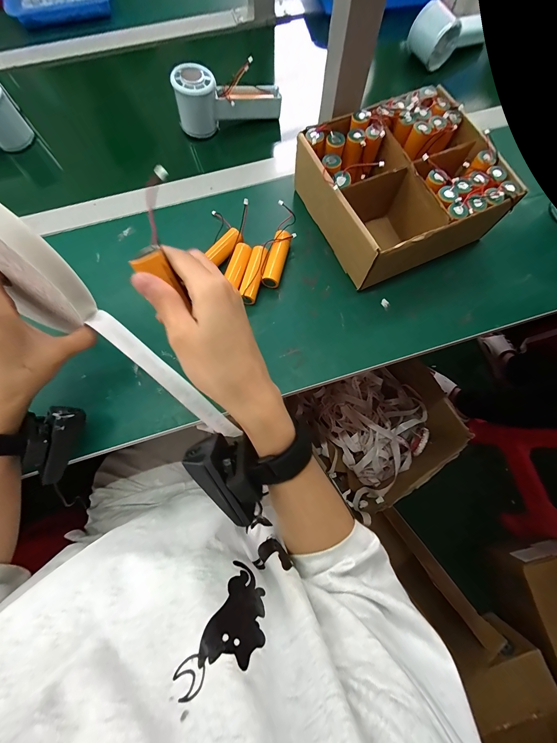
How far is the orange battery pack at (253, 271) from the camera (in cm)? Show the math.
Edges: (262, 245), (245, 304)
Real size ~ 7.6 cm
Size in pixels = sqrt((262 - 245)**2 + (304 - 245)**2) = 61 px
Focal length ~ 280 px
Distance = focal length * real size / size in pixels = 280 * 7.6 / 61 = 34.9 cm
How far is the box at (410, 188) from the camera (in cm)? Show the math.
Edges: (312, 219), (492, 142)
Real size ~ 24.6 cm
Size in pixels = sqrt((492 - 312)**2 + (219 - 142)**2) = 196 px
Distance = focal length * real size / size in pixels = 280 * 24.6 / 196 = 35.1 cm
